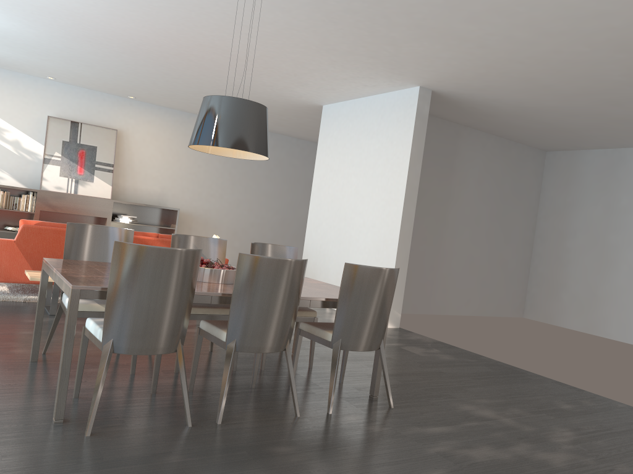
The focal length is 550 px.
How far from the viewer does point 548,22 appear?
4.62m

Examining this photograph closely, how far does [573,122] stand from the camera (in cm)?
784

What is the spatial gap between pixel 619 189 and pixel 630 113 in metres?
2.44

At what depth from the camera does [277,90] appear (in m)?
8.31

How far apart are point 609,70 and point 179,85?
620 cm

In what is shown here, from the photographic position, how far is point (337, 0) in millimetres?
4752

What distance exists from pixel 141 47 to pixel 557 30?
493 centimetres

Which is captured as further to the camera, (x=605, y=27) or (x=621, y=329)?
(x=621, y=329)

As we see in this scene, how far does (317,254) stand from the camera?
859 centimetres

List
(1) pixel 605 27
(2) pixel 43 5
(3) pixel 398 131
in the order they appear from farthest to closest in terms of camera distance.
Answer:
(3) pixel 398 131 > (2) pixel 43 5 > (1) pixel 605 27

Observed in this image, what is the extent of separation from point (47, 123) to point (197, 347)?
25.8ft

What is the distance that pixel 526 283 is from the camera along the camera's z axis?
1027cm

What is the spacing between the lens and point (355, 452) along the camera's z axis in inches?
116

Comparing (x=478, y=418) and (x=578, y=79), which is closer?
(x=478, y=418)

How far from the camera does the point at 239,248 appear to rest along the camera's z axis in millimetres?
12157

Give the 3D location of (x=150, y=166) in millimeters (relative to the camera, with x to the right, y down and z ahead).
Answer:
(-3316, -1306, 10951)

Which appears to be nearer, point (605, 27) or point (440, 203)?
point (605, 27)

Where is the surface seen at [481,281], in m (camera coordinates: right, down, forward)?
(2.89, 0.87, 9.58)

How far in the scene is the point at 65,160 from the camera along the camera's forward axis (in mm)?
9856

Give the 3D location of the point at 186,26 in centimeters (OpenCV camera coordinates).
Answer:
(-141, -224, 597)

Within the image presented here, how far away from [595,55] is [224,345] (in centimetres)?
443

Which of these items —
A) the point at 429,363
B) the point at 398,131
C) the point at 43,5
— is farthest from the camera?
the point at 398,131

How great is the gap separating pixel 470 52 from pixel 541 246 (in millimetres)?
5661
